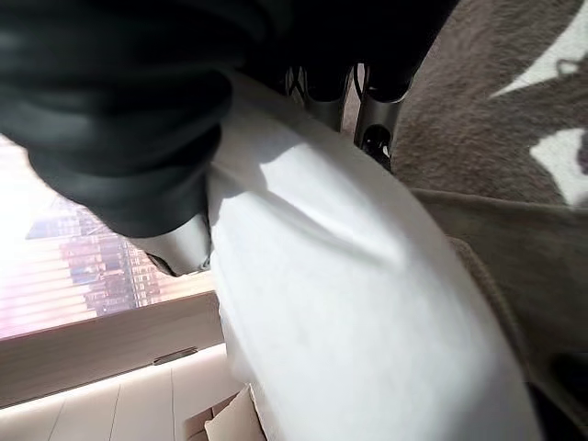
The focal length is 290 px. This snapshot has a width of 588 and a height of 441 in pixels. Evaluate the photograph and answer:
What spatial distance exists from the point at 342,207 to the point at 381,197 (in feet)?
0.035

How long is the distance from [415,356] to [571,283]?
16.0cm

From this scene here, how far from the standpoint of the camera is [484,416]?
0.064m

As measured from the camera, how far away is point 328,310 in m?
0.072

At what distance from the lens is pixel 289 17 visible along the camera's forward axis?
0.233 feet

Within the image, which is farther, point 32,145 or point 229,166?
point 229,166

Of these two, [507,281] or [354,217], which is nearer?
[354,217]

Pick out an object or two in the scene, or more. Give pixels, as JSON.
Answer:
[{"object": "white cloth", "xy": [349, 304]}]

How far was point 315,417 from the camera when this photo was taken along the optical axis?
76 millimetres

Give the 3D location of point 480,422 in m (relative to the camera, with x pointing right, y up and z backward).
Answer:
(0.045, -0.042, -0.064)

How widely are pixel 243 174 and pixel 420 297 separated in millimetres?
52

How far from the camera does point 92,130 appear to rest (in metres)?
0.050

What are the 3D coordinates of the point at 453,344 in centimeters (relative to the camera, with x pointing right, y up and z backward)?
(3.9, -2.5, -6.5)

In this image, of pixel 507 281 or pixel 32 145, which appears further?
pixel 507 281

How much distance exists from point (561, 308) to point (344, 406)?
0.554ft

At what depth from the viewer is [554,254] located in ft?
0.546

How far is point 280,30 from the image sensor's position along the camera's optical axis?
0.240 ft

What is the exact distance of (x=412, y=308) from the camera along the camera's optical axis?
2.63 inches
